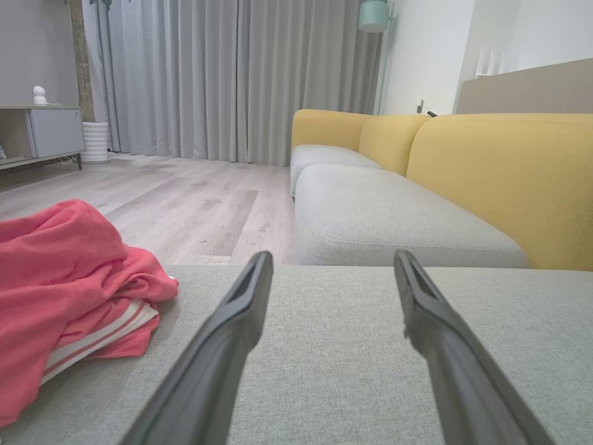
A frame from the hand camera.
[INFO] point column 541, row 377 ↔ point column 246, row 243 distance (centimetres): 130
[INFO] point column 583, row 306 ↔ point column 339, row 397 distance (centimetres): 38
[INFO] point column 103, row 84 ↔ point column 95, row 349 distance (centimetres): 402
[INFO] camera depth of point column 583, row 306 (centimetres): 36
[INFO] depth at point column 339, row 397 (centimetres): 22
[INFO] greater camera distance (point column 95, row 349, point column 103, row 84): point column 103, row 84
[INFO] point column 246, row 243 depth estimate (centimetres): 146
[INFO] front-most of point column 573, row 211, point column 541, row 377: point column 541, row 377
